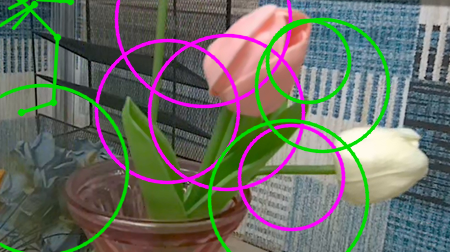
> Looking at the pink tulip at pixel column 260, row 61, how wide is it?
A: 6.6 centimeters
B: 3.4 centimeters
B
